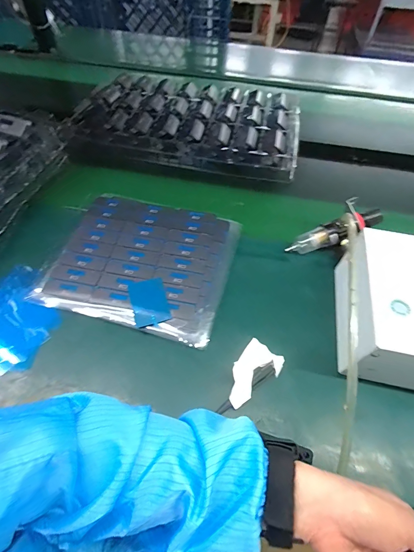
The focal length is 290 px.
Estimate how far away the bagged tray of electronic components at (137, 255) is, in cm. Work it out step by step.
Edges: (45, 269), (215, 317)
True size ≈ 27.8 cm
Size in pixels = √((215 - 45)² + (317 - 269)²) = 177 px
Depth = focal length × true size / size in pixels = 290 × 27.8 / 177 = 45.5 cm
